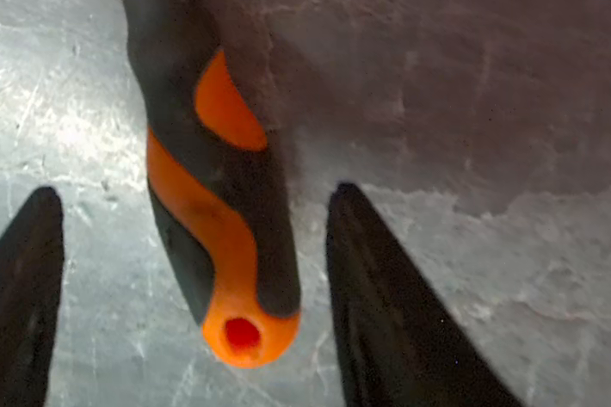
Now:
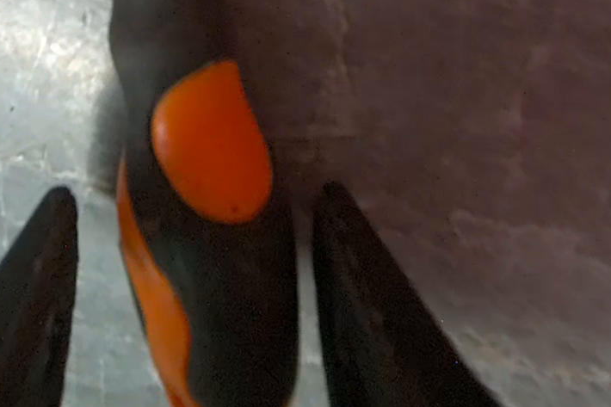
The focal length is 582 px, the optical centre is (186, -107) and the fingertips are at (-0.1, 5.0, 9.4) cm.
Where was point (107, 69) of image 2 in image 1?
[93, 88]
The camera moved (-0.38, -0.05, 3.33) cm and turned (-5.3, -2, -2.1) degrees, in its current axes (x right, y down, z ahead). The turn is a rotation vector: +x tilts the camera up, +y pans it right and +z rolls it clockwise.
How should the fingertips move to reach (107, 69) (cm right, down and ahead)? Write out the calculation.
Match in image 1: (93, 88)
Lens distortion: small, but non-square pixels can throw off triangulation
Estimated depth ≈ 10.2 cm
Right of the camera ≈ -1.4 cm
Down from the camera ≈ 2.9 cm
From the fingertips = (right, down, depth) − fingertips = (-1.4, 2.9, 10.2) − (-0.1, 5.0, 9.4) = (-1.3, -2.1, 0.8) cm
Would the fingertips close on that exact spot? no
